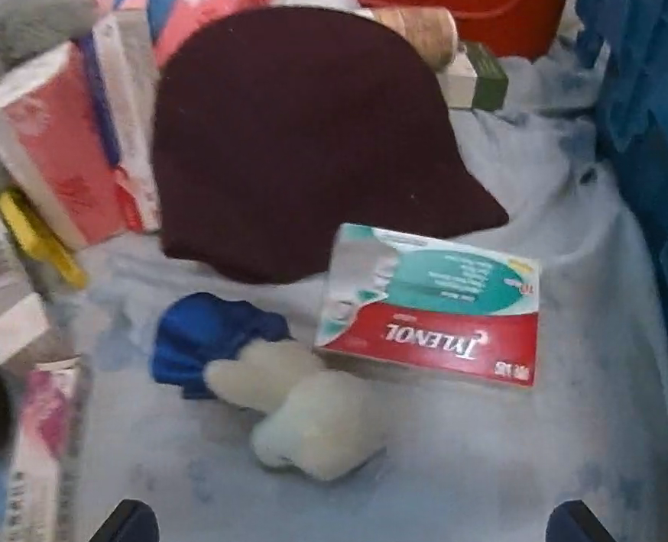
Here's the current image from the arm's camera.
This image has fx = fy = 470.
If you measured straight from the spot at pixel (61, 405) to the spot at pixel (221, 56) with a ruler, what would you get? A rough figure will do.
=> Just about 188 mm.
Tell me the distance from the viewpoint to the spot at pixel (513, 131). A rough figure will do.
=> 331 mm or so.
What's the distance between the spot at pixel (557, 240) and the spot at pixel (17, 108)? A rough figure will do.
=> Approximately 307 mm.
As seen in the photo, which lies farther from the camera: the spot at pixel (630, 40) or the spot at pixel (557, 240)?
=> The spot at pixel (557, 240) is deeper.
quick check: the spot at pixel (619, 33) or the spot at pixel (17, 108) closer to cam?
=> The closer one is the spot at pixel (17, 108).
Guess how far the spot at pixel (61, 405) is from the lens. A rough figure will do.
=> 184 mm from the camera.
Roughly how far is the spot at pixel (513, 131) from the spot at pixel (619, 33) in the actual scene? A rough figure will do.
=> My estimate is 124 mm.
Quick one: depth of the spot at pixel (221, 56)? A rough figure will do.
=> It's roughly 226 mm from the lens.
